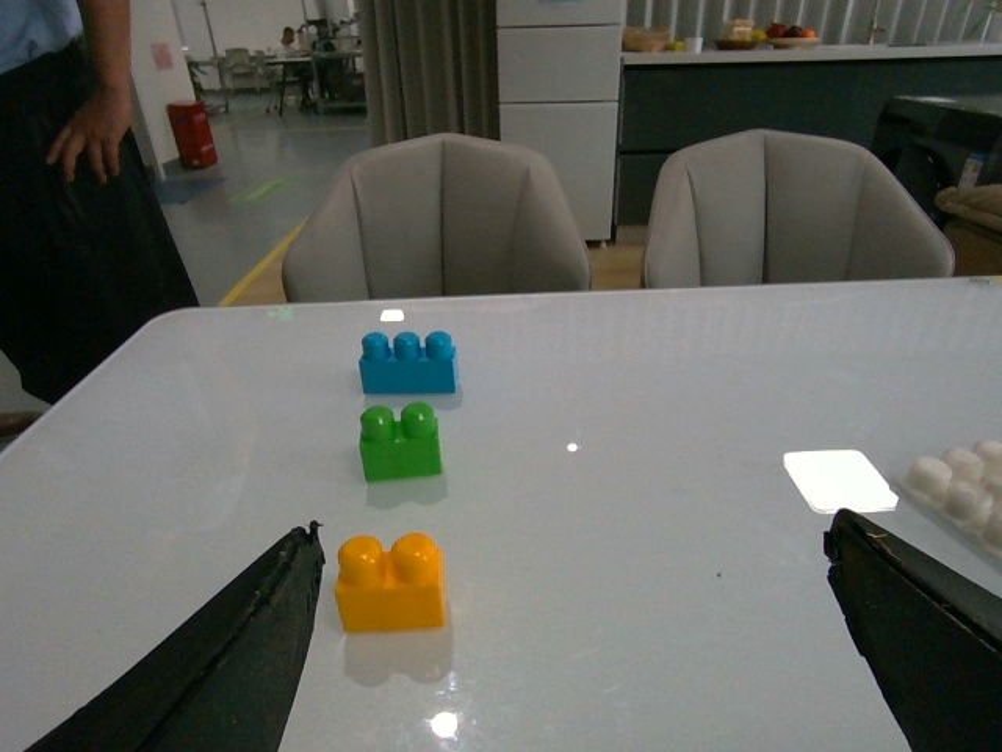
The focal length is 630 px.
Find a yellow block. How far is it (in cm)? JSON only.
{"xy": [390, 583], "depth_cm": 36.7}
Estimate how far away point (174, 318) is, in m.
0.850
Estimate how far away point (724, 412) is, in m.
0.593
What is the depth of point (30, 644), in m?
0.394
